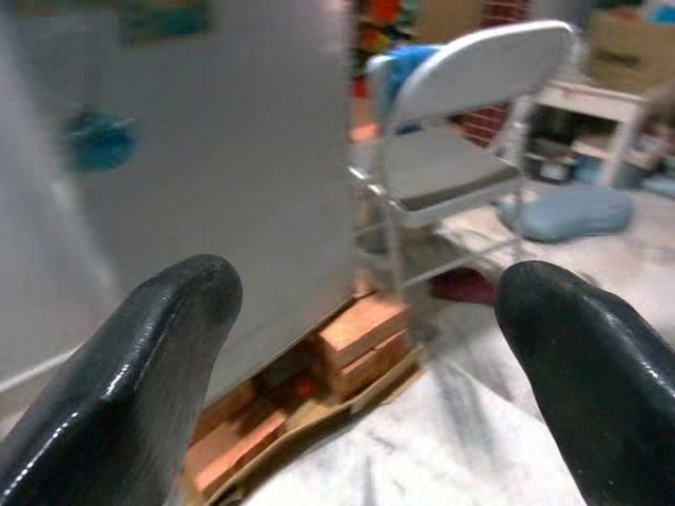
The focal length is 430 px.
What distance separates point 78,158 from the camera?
472 millimetres

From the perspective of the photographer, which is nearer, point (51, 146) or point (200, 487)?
point (51, 146)

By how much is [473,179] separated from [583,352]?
99.2 cm

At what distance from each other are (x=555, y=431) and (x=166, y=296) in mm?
78

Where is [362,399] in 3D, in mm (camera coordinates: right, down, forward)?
(49, 314, 936)

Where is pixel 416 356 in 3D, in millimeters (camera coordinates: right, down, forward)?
(182, 245, 1030)

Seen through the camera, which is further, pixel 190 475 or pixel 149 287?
pixel 190 475

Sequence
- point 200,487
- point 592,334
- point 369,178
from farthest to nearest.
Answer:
point 369,178, point 200,487, point 592,334

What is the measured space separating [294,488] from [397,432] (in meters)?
0.238

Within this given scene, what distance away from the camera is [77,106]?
0.451m

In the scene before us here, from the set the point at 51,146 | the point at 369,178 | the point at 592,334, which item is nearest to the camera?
the point at 592,334

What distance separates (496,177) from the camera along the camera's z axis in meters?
1.023

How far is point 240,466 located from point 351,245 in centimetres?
48.3

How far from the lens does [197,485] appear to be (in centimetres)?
80.4

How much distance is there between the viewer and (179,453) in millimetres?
76

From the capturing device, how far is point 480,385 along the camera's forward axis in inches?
39.63

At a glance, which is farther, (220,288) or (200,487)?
(200,487)

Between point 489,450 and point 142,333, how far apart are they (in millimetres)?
971

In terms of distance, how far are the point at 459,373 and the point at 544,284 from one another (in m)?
1.021

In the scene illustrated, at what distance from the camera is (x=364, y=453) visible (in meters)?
0.885

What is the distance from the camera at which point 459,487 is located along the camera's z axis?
2.720 ft

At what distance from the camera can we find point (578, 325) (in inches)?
2.98

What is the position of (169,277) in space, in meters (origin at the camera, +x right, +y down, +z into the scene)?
(-0.031, 0.004, 0.079)
